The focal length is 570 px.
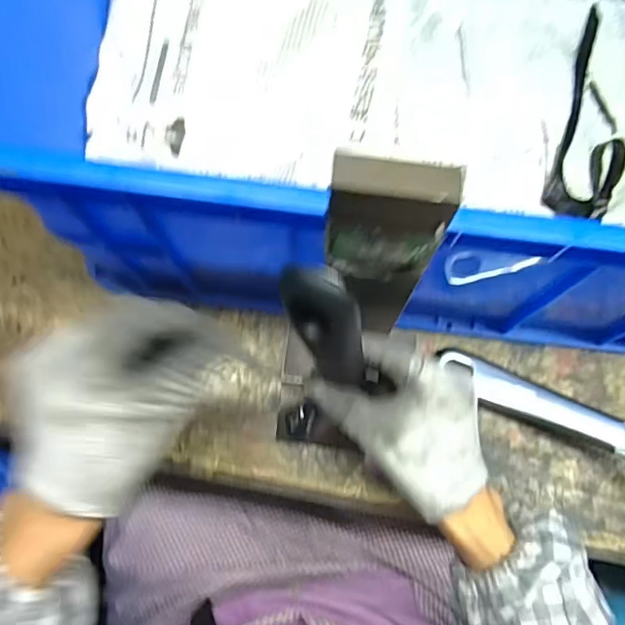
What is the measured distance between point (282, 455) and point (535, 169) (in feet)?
0.948

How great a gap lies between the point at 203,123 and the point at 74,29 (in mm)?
99

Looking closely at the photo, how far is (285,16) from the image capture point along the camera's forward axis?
45.4cm

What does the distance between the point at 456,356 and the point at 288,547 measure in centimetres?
29.9

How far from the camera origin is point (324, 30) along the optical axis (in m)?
0.447

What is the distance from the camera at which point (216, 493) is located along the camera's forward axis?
2.015 feet

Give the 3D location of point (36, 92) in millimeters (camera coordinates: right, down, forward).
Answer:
(-164, -129, 376)

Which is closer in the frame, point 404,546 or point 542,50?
point 542,50

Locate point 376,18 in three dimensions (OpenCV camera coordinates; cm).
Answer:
(4.9, -20.9, 43.6)

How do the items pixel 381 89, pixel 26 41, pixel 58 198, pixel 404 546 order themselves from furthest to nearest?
pixel 404 546 → pixel 381 89 → pixel 26 41 → pixel 58 198

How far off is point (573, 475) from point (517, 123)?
10.85 inches

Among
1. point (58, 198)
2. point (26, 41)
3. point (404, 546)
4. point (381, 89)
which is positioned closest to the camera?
point (58, 198)

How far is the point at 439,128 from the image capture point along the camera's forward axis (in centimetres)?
43.4

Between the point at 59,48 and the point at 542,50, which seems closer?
the point at 59,48

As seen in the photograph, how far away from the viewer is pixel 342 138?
425 millimetres

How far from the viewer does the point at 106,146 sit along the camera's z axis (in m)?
0.433

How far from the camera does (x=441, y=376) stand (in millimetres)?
317

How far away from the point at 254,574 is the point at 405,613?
0.159m

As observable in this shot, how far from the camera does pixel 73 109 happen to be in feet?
1.374

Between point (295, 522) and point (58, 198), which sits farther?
point (295, 522)

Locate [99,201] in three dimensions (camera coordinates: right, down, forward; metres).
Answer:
(-0.110, -0.056, 0.317)

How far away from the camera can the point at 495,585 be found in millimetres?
316

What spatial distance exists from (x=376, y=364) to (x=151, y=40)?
296 millimetres
